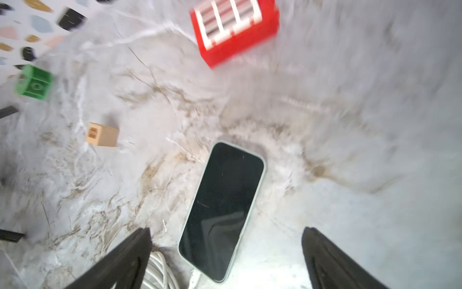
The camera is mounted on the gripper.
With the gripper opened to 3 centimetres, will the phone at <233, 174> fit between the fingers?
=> no
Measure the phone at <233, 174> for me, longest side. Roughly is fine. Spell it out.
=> sixteen centimetres
